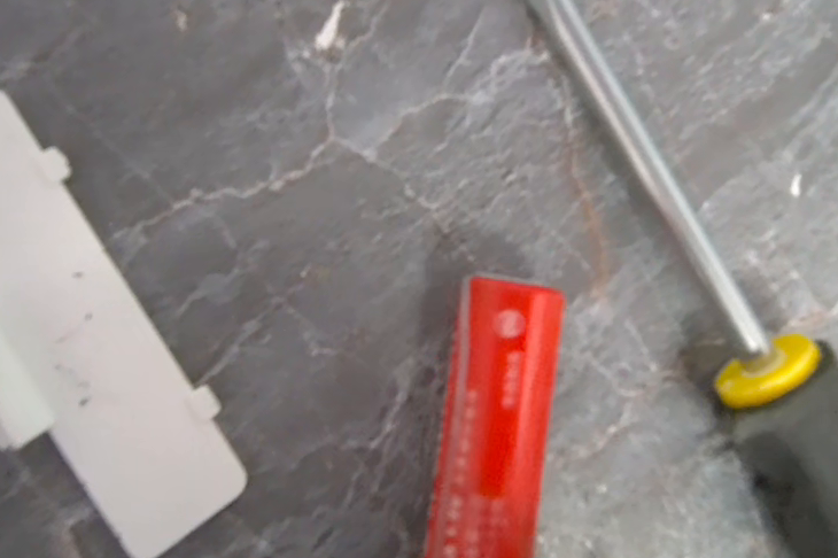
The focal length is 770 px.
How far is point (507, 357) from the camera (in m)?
0.097
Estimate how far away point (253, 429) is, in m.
0.102
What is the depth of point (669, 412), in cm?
11.3
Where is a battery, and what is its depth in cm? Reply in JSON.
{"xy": [479, 553], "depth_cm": 9.6}
